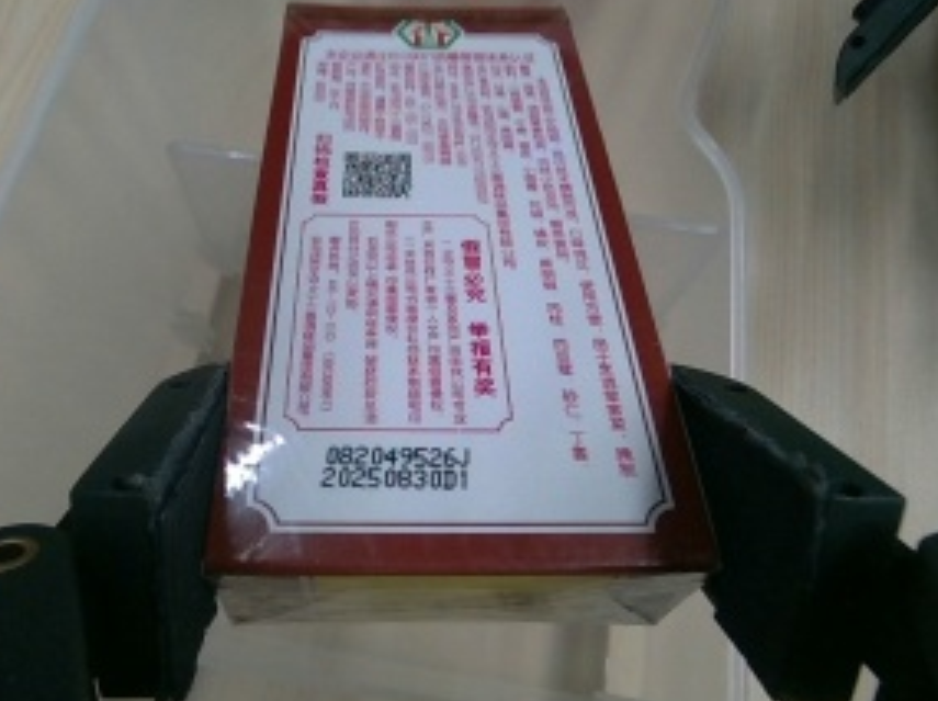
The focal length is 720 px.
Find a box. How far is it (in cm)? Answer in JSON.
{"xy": [459, 482], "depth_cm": 7.5}
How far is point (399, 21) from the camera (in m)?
0.131
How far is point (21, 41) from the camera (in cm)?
25.1
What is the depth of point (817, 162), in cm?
23.4
